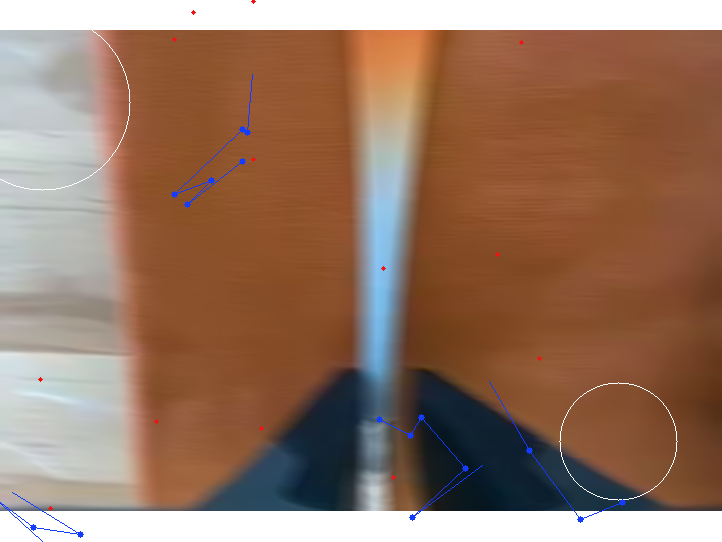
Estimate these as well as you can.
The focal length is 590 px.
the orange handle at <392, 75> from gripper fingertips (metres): 0.06
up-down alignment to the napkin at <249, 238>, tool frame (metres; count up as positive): 0.03
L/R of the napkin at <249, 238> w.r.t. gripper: left
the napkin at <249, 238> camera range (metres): 0.10
